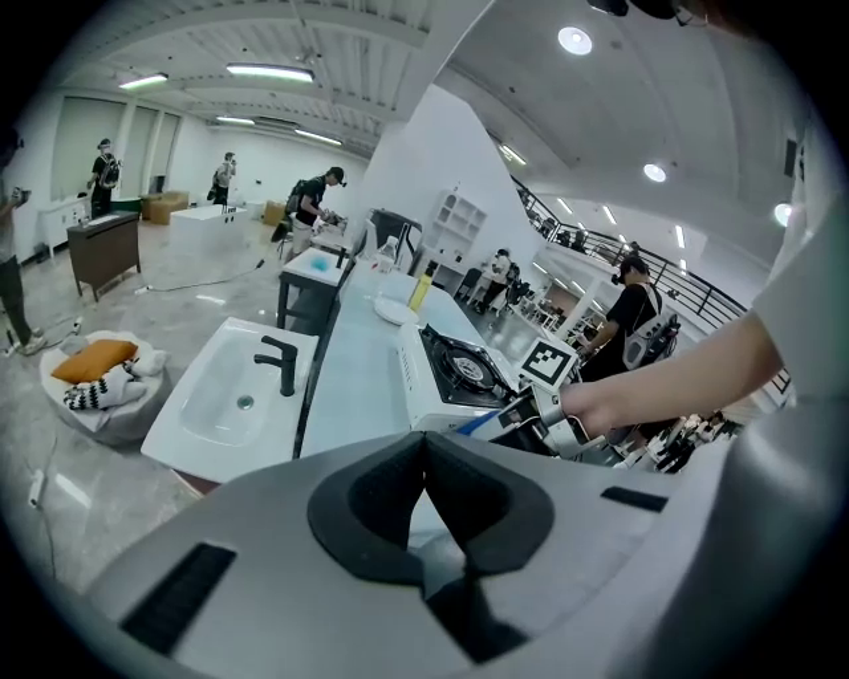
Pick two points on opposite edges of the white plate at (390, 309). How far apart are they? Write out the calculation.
Physical size ≈ 15.2 cm
Edges: (374, 301), (414, 322)
Size in pixels = sqrt((414 - 374)^2 + (322 - 301)^2) = 45 px
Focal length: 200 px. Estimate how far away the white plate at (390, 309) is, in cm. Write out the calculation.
Distance from the camera = focal length * physical size / size in pixels = 200 * 15.2 / 45 = 67.6 cm
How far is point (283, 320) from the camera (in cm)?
136.9
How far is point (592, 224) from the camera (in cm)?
548.6
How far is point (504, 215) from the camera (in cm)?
368.1
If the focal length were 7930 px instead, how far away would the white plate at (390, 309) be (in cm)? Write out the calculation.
Distance from the camera = focal length * physical size / size in pixels = 7930 * 15.2 / 45 = 2678.6 cm
